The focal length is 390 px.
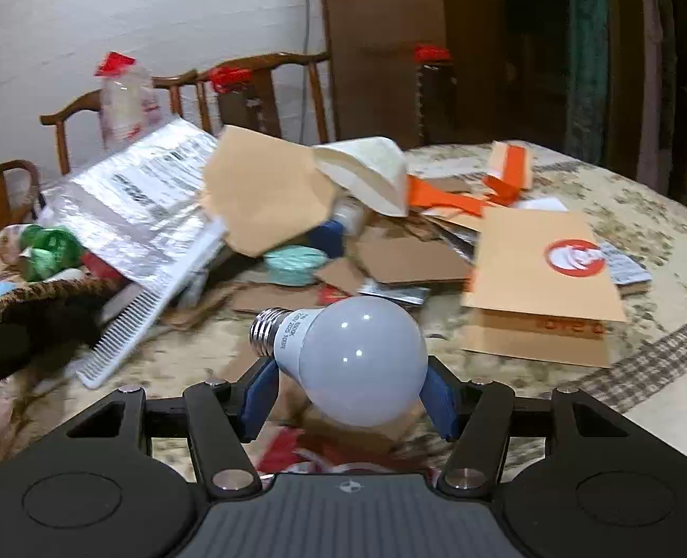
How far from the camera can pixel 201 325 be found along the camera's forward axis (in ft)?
0.853

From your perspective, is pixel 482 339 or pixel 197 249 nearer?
pixel 482 339

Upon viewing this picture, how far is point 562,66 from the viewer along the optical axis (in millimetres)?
891

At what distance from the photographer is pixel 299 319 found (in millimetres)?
140

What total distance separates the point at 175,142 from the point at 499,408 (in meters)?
0.364

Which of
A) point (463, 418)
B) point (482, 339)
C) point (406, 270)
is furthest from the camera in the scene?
point (406, 270)

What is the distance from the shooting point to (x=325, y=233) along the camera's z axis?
312 millimetres

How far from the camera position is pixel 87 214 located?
27.6cm

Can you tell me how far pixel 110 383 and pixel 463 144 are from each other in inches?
23.77

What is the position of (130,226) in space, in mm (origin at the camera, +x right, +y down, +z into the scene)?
(-165, -40, 274)

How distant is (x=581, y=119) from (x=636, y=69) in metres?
0.345

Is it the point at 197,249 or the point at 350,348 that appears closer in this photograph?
the point at 350,348

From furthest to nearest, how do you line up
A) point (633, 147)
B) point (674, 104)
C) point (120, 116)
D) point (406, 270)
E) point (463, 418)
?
point (674, 104)
point (633, 147)
point (120, 116)
point (406, 270)
point (463, 418)

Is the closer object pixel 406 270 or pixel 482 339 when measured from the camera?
pixel 482 339

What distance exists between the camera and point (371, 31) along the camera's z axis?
1034 mm

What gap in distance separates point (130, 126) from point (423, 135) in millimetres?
471

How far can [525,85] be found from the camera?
83.3 cm

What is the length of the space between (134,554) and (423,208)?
31.8 cm

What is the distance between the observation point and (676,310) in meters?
0.202

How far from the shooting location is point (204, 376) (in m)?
0.217

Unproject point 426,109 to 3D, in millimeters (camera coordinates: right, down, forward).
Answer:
(135, -278, 601)

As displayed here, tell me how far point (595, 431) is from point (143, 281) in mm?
280

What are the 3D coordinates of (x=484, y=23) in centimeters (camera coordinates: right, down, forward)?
(31.4, -57.3, 71.5)
